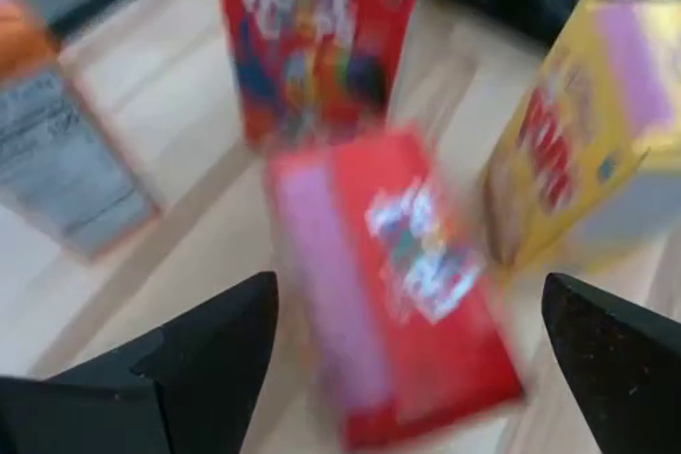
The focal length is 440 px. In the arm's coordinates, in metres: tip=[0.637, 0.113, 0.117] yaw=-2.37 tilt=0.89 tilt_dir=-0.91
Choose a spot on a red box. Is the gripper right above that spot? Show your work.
Red box: pixel (416, 364)
Where the gripper would land: (414, 293)
Gap right in the image ≈ -0.003 m
Gap up in the image ≈ -0.021 m
Image right, in the arm's axes = (cos(yaw), sin(yaw)) = (cos(-2.37), sin(-2.37)) = (-0.717, -0.697)
Image up, in the arm's axes = (-sin(yaw), cos(yaw)) = (0.697, -0.717)
Move = gap right · image right + gap up · image up = -0.003 · (-0.717, -0.697) + (-0.021) · (0.697, -0.717) = (-0.012, 0.017) m
Target = tip + move = (0.637, 0.113) + (-0.012, 0.017) = (0.625, 0.130) m
Length of the move = √((-0.012)² + 0.017²) = 0.021 m
Lined up (within 0.02 m)? 0.021 ≥ 0.02, so no
